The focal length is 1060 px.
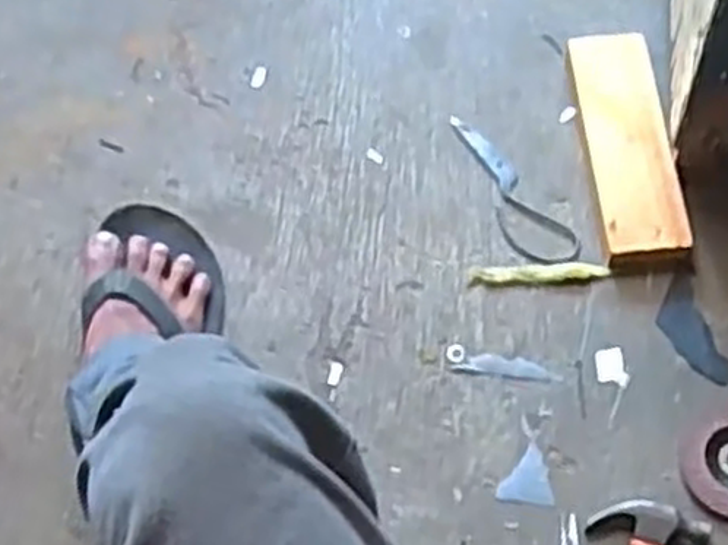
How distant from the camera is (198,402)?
18.15 inches

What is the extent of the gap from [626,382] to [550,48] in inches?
14.16

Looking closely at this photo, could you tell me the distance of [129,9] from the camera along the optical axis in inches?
44.07

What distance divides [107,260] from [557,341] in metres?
0.401

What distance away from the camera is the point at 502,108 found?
104.4cm

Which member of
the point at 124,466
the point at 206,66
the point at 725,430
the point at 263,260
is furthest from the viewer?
the point at 206,66

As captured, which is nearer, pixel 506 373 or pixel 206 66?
pixel 506 373

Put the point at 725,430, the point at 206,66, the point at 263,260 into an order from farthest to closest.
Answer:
the point at 206,66, the point at 263,260, the point at 725,430

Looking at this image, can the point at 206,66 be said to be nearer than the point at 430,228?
No

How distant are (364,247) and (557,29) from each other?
1.025 ft

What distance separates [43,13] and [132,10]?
9.0cm

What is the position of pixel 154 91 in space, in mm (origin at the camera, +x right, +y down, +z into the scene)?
(-206, -181, 1074)

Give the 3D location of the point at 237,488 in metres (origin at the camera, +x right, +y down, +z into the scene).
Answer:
(-0.051, 0.089, 0.451)

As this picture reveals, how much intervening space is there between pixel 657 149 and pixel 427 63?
0.253m

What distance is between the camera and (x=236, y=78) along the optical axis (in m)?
1.078

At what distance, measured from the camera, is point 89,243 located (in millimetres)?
966

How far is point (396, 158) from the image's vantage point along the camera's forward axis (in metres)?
1.024

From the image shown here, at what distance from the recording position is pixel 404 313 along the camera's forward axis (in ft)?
3.149

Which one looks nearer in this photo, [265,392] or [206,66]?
[265,392]

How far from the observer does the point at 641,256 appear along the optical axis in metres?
0.952

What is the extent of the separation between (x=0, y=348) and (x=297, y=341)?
0.254 metres

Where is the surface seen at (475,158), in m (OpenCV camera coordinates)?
(0.108, -0.110, 1.016)

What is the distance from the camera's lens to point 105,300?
910 millimetres
